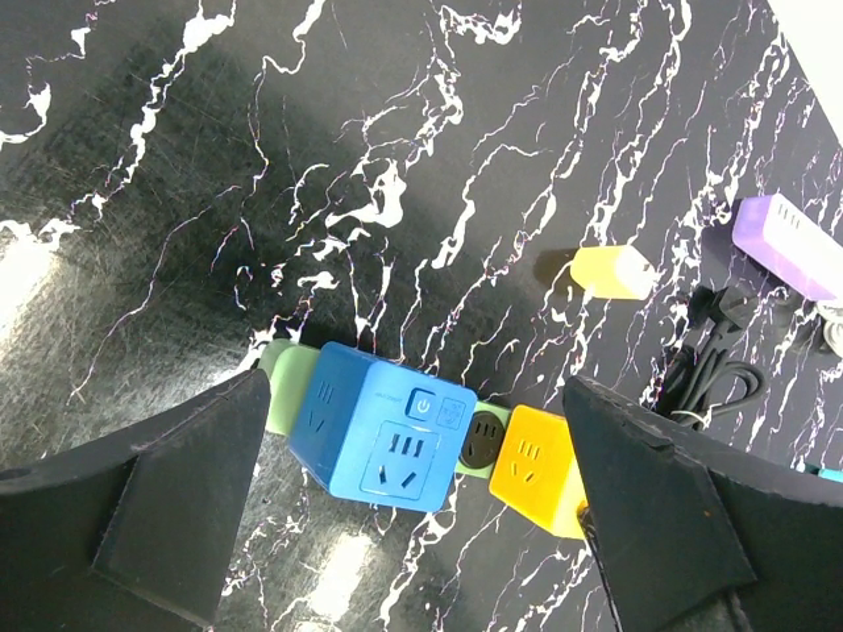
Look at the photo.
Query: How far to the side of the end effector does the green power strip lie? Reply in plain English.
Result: It comes to 7 centimetres left.
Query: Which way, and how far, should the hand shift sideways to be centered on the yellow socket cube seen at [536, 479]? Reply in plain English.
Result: 7 centimetres right, roughly.
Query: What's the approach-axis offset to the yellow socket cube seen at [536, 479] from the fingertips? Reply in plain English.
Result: Something like 4 centimetres.
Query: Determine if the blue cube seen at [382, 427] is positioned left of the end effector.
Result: yes
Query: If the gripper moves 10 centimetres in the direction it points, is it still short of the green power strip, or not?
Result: no
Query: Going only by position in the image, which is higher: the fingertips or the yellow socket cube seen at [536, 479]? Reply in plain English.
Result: In the image, the fingertips appear higher than the yellow socket cube seen at [536, 479].
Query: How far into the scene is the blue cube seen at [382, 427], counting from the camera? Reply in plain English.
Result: About 21 centimetres.
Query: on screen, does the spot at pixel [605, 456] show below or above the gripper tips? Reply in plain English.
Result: The spot at pixel [605, 456] appears below the gripper tips in the 2D image.
